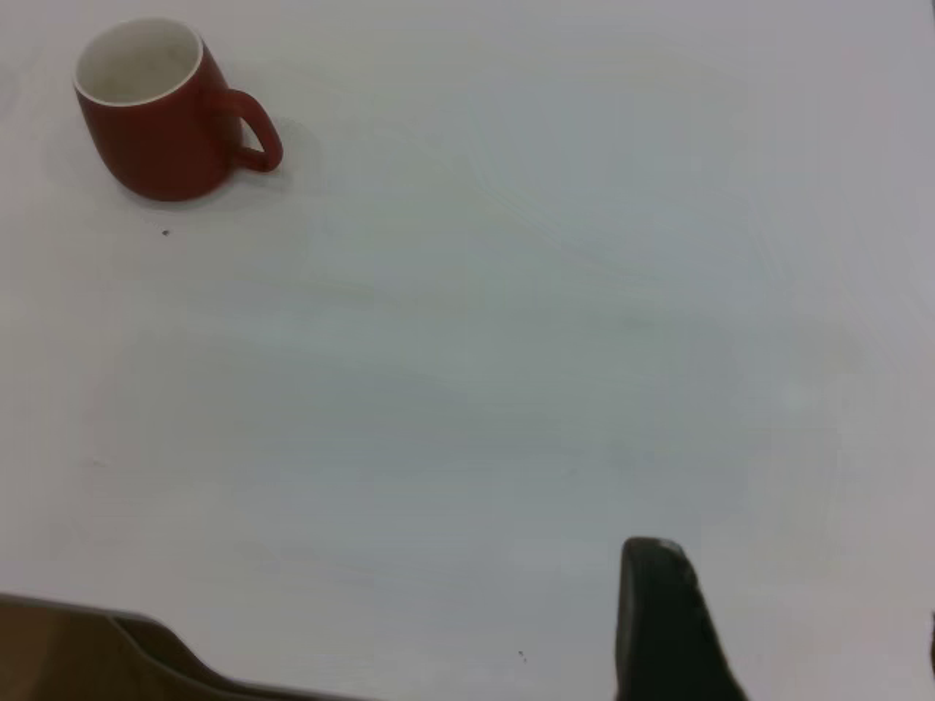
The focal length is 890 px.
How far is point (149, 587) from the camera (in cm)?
47.7
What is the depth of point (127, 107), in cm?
52.0
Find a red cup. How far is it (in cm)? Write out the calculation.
Pixel: (164, 116)
Endpoints: (96, 147), (225, 82)
Apparent size = √((225 - 96)² + (147 - 82)²) = 144 px
Actual size ≈ 9.3 cm
Depth = focal length × actual size / apparent size = 890 × 9.3 / 144 = 57.5 cm
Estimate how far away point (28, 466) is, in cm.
51.4
